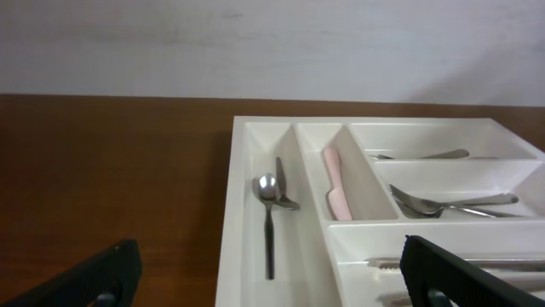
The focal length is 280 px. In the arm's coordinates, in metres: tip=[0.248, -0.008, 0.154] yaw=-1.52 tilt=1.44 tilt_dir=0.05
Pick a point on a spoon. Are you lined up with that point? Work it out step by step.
Spoon: at (267, 180)
Spot straight below the gripper: below the picture
Offset right in the picture ≈ -0.001 m
Offset up in the picture ≈ 0.204 m
Picture right, in the arm's axes = (cos(yaw), sin(yaw)) = (cos(-1.52), sin(-1.52)) = (0.051, -0.999)
Picture up, in the arm's axes = (-sin(yaw), cos(yaw)) = (0.999, 0.051)
Move = offset right * picture right + offset up * picture up = -0.001 * (0.051, -0.999) + 0.204 * (0.999, 0.051) = (0.204, 0.011) m
New position = tip + move = (0.248, -0.008) + (0.204, 0.011) = (0.452, 0.003) m
Length of the move = sqrt(0.204^2 + 0.011^2) = 0.204 m
Lined up (within 0.02 m)? 0.204 >= 0.02, so no
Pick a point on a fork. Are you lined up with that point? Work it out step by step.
Fork: at (428, 207)
Spot straight below the gripper: below the picture
Offset right in the picture ≈ 0.200 m
Offset up in the picture ≈ 0.187 m
Picture right, in the arm's axes = (cos(yaw), sin(yaw)) = (cos(-1.52), sin(-1.52)) = (0.051, -0.999)
Picture up, in the arm's axes = (-sin(yaw), cos(yaw)) = (0.999, 0.051)
Move = offset right * picture right + offset up * picture up = 0.200 * (0.051, -0.999) + 0.187 * (0.999, 0.051) = (0.197, -0.190) m
New position = tip + move = (0.248, -0.008) + (0.197, -0.190) = (0.445, -0.198) m
Length of the move = sqrt(0.197^2 + (-0.190)^2) = 0.274 m
Lined up (within 0.02 m)? 0.274 >= 0.02, so no
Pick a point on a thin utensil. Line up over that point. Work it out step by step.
Thin utensil: at (284, 201)
Spot straight below the gripper: below the picture
Offset right in the picture ≈ 0.022 m
Offset up in the picture ≈ 0.191 m
Picture right, in the arm's axes = (cos(yaw), sin(yaw)) = (cos(-1.52), sin(-1.52)) = (0.051, -0.999)
Picture up, in the arm's axes = (-sin(yaw), cos(yaw)) = (0.999, 0.051)
Move = offset right * picture right + offset up * picture up = 0.022 * (0.051, -0.999) + 0.191 * (0.999, 0.051) = (0.192, -0.012) m
New position = tip + move = (0.248, -0.008) + (0.192, -0.012) = (0.440, -0.020) m
Length of the move = sqrt(0.192^2 + (-0.012)^2) = 0.192 m
Lined up before the move (within 0.02 m)? 0.192 >= 0.02, so no
